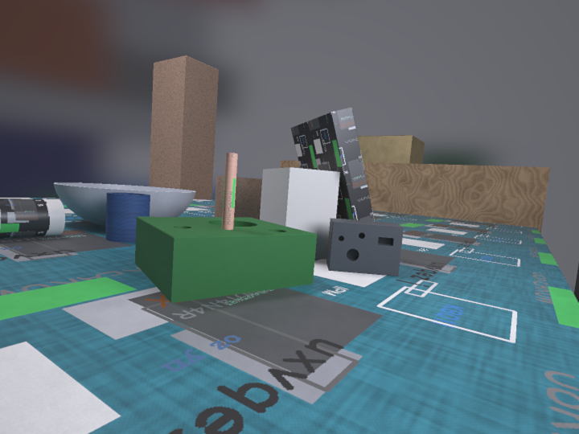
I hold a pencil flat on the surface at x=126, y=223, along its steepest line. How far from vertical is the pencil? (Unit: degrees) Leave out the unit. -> 1
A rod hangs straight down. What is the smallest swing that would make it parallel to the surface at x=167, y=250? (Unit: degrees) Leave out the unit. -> 0
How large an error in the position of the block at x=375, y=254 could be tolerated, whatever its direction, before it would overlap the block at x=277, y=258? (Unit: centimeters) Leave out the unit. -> 4.4
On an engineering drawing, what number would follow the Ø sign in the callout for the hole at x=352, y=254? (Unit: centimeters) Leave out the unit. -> 1.2
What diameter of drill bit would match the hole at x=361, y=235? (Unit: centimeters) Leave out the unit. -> 0.6
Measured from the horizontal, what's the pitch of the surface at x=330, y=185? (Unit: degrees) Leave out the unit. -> 90
